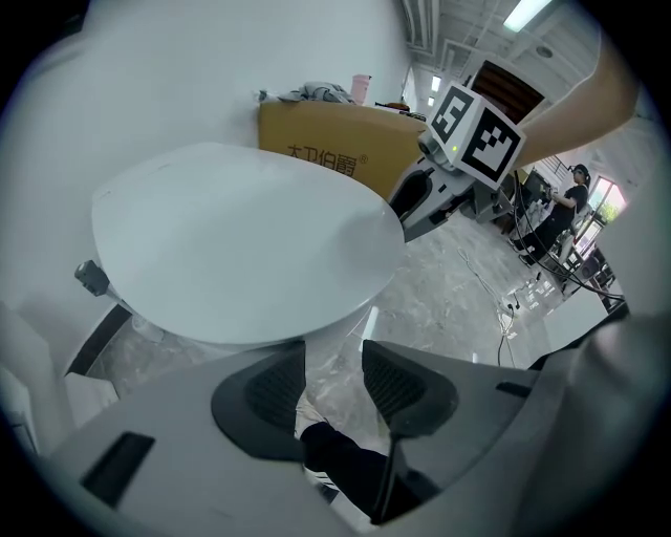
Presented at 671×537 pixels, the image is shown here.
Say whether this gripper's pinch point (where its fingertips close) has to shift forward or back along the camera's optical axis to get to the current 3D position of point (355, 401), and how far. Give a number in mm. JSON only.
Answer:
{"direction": "forward", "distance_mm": 303}

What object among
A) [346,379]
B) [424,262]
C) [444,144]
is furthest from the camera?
[424,262]

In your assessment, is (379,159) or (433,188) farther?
(379,159)

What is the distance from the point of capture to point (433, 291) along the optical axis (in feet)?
2.557

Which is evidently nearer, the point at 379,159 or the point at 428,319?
the point at 379,159

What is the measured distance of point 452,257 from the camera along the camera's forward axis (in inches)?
40.67

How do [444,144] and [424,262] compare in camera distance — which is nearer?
[444,144]

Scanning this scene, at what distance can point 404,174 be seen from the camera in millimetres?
204

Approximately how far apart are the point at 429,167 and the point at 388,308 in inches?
24.30

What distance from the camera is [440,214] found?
0.158 metres

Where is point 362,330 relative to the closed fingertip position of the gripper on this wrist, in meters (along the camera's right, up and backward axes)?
(0.108, -0.203, -0.478)

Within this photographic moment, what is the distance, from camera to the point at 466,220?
1690mm

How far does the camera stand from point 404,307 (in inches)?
27.00

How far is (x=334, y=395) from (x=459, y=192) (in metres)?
0.581

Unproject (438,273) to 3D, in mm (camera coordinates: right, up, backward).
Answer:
(669, -47, -885)

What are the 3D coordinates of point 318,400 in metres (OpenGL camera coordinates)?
(-0.045, -0.419, -0.403)

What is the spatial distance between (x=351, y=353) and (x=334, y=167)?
0.743 m

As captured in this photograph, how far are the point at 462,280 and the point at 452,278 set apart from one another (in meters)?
0.103

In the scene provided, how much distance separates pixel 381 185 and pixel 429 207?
49.6 centimetres

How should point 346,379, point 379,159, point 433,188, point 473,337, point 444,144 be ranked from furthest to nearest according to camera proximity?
point 473,337, point 379,159, point 346,379, point 433,188, point 444,144

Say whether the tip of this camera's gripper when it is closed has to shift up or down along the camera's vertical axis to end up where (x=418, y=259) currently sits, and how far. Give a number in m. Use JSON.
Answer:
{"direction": "up", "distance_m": 0.093}

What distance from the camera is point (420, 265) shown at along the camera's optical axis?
0.901m

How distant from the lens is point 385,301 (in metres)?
0.697

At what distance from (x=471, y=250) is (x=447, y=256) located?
18.19 inches

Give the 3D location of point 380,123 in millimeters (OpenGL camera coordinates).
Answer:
(164, 495, -424)

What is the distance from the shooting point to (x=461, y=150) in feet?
0.291

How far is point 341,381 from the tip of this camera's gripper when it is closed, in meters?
0.476
